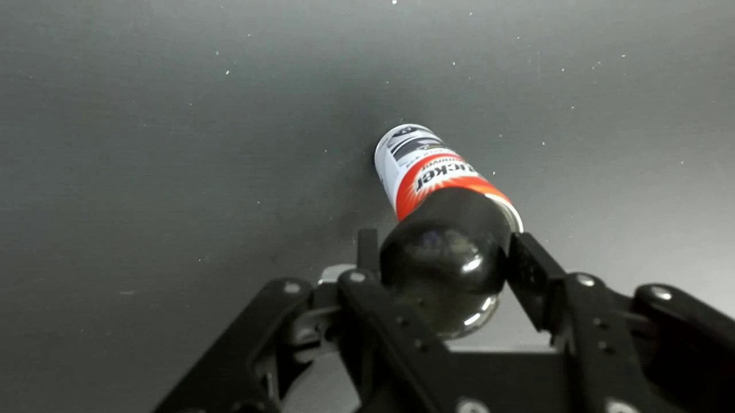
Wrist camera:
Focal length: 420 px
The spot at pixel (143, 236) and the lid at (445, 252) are 26.1 cm apart.
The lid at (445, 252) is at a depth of 15.5 cm.
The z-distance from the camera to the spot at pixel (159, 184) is 30.8 cm.
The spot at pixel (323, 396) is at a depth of 41.1 cm.
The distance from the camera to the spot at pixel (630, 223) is 39.0 cm.
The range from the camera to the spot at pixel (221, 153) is 30.6 cm.
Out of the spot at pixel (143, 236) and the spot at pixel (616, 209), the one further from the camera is the spot at pixel (616, 209).
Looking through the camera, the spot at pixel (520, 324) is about 41.7 cm away.
